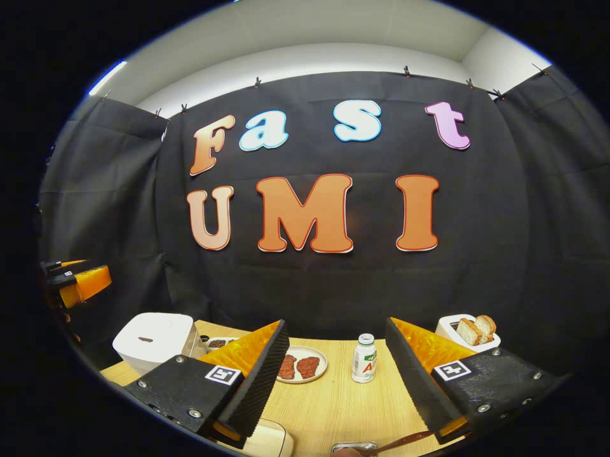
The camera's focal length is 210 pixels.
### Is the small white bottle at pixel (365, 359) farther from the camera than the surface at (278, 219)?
no

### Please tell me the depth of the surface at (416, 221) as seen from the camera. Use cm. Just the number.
62.2

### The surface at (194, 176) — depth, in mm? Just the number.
849

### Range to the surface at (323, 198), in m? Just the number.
0.704

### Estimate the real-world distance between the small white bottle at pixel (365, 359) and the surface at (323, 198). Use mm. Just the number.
576

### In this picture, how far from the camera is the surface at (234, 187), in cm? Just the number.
78.9

